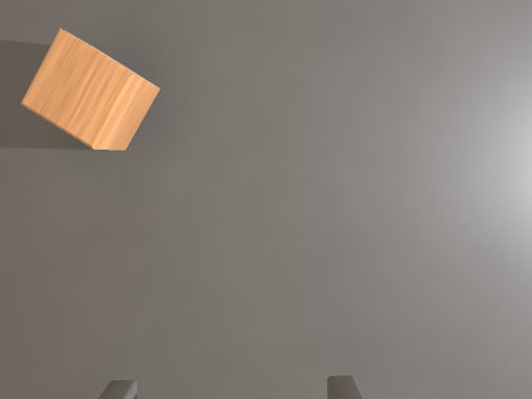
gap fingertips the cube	15.9 cm
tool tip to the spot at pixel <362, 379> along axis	12.4 cm
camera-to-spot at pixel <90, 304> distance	26.2 cm
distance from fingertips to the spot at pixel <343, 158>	15.6 cm
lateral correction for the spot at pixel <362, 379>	right
